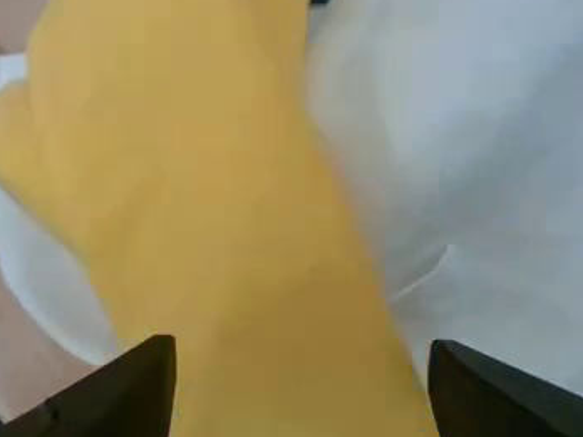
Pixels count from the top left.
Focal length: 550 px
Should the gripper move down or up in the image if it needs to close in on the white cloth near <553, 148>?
up
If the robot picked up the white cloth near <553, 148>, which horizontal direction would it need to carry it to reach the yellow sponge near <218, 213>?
left
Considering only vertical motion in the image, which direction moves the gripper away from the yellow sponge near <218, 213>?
down
